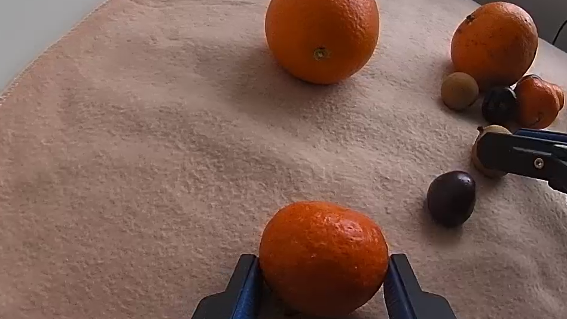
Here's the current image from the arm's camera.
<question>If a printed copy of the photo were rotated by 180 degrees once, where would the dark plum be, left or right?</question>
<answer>left</answer>
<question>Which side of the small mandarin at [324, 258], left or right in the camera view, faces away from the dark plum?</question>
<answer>left</answer>
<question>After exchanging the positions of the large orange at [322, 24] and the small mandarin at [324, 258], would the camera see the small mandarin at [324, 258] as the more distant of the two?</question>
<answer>yes</answer>
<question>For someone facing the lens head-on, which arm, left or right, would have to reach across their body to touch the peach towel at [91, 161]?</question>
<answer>left</answer>
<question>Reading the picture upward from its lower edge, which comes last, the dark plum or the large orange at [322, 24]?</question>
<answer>the large orange</answer>
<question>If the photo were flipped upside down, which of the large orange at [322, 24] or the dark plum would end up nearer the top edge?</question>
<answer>the dark plum</answer>
